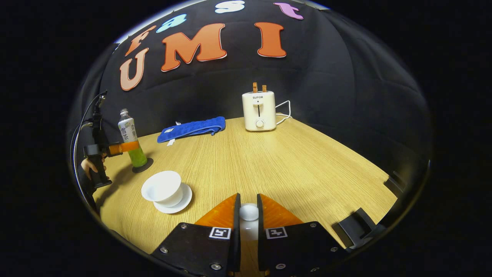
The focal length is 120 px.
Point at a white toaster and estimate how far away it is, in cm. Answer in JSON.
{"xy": [258, 102], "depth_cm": 44.3}
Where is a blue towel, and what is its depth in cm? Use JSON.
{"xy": [193, 128], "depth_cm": 55.2}
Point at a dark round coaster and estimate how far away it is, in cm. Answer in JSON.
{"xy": [149, 162], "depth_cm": 33.5}
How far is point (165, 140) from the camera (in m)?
0.515
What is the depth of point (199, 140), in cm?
48.9
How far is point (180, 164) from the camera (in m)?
0.324
